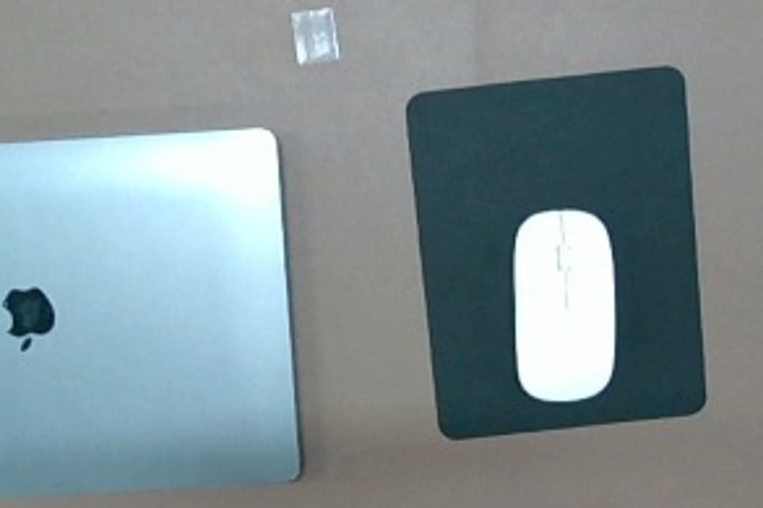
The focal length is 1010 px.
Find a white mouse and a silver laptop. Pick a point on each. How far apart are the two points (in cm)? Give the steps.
White mouse: pixel (563, 251), depth ≈ 59.2 cm
Silver laptop: pixel (32, 316), depth ≈ 59.5 cm
Gap across the image ≈ 31.5 cm
Depth gap = 59.5 - 59.2 = 0.3 cm
Straight-line distance = √(gap across the image² + depth gap²) = √(31.5² + 0.3²) = 31.5 cm
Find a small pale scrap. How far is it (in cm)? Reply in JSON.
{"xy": [316, 27], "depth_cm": 57.9}
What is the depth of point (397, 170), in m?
0.59
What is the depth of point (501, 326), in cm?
60.2
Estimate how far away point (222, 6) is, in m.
0.58
